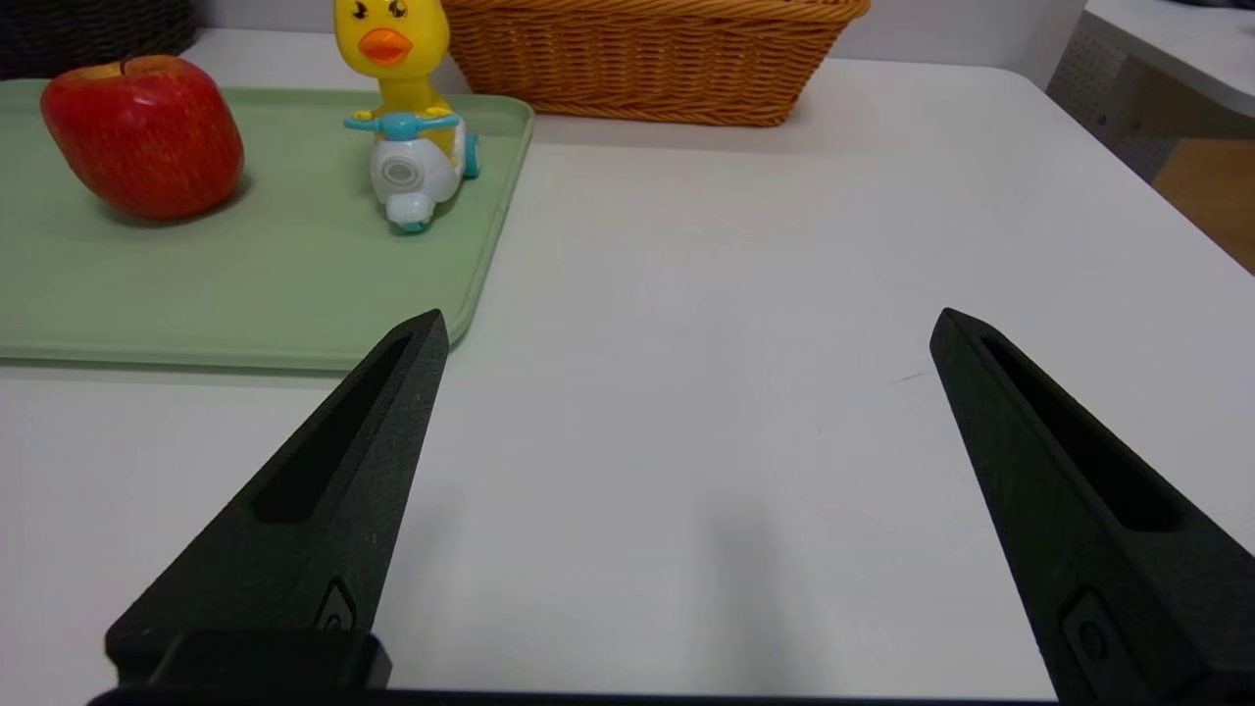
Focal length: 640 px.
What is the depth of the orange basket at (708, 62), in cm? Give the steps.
True span ≈ 23.8 cm
Opposite edges: (457, 62), (820, 62)
Apparent span = 820 - 457 = 363 px
Depth = focal length * true span / apparent span = 640 * 23.8 / 363 = 42.0 cm
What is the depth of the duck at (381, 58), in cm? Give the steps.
True span ≈ 4.4 cm
Opposite edges: (344, 59), (443, 58)
Apparent span = sqrt((443 - 344)^2 + (59 - 58)^2) = 99 px
Depth = focal length * true span / apparent span = 640 * 4.4 / 99 = 28.4 cm
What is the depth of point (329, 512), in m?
0.07
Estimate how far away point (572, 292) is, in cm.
30.4
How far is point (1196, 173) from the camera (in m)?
1.88
